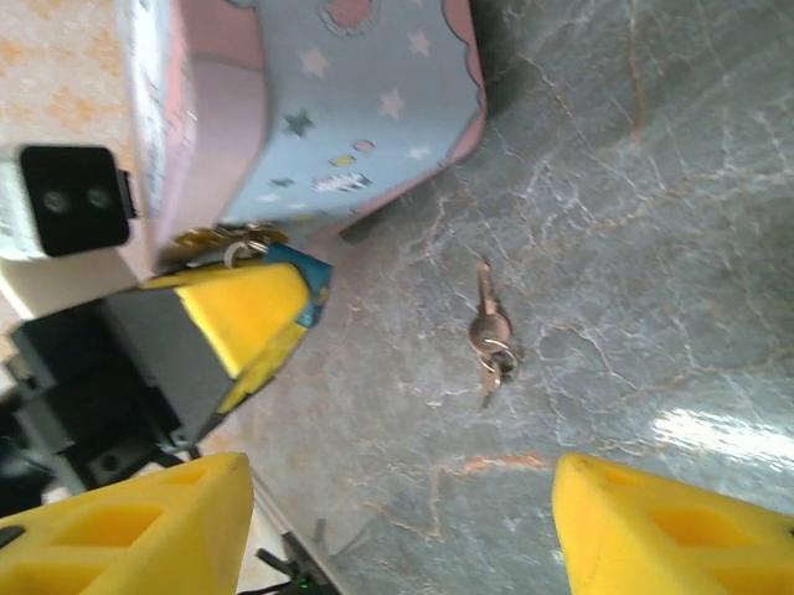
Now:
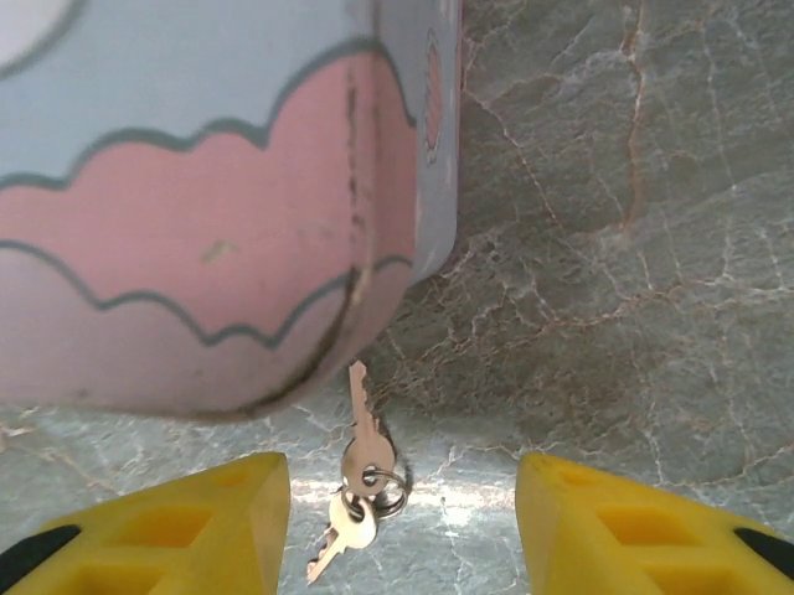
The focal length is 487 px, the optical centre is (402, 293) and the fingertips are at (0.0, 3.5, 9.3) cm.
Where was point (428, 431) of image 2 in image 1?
[527, 313]
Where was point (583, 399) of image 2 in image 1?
[622, 289]
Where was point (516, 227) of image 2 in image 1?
[560, 151]
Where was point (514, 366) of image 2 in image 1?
[572, 262]
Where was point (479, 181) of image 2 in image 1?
[534, 121]
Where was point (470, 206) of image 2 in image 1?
[531, 141]
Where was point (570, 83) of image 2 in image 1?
[581, 23]
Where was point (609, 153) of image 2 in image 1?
[616, 73]
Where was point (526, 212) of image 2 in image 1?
[565, 138]
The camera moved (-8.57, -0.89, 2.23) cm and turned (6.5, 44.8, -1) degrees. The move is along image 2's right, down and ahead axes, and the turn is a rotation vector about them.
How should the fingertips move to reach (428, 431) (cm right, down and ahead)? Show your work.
Same point in image 1: (527, 313)
Lens distortion: small
Without the rotation = (527, 313) rotated by (-6.5, -44.8, 1) degrees = (114, 377)
Shift in x = 114 - 428 = -314 px
Pixels from centre = 114 - 402 = -288 px
Depth = (focal length * move right - pixels from centre * move ahead) / shift = (487 * (-8.57) - (-288) * 2.23) / (-314) = (-4173.59 - (-642.24)) / (-314) = -3531.35 / (-314) = 11.2 cm
Right of the camera = (x - centre x) * depth / focal length = (428 - 402) * 11.2 / 487 = 0.6 cm
Down from the camera = (y - centre y) * depth / focal length = (431 - 293) * 11.2 / 487 = 3.2 cm
Offset = (right, down, depth) - fingertips = (0.6, 3.2, 11.2) - (0.0, 3.5, 9.3) = (0.6, -0.3, 1.9) cm
Between the fingers? no
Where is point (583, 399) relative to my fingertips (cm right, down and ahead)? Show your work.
Same point in image 1: (622, 289)
Lens distortion: small
Without the rotation = (622, 289) rotated by (-6.5, -44.8, 1) degrees = (219, 347)
Shift in x = 219 - 583 = -364 px
Pixels from centre = 219 - 402 = -183 px
Depth = (focal length * move right - pixels from centre * move ahead) / shift = (487 * (-8.57) - (-183) * 2.23) / (-364) = (-4173.59 - (-408.09)) / (-364) = -3765.5 / (-364) = 10.3 cm
Right of the camera = (x - centre x) * depth / focal length = (583 - 402) * 10.3 / 487 = 3.8 cm
Down from the camera = (y - centre y) * depth / focal length = (399 - 293) * 10.3 / 487 = 2.2 cm
Offset = (right, down, depth) - fingertips = (3.8, 2.2, 10.3) - (0.0, 3.5, 9.3) = (3.8, -1.3, 1.0) cm
Between the fingers? maybe
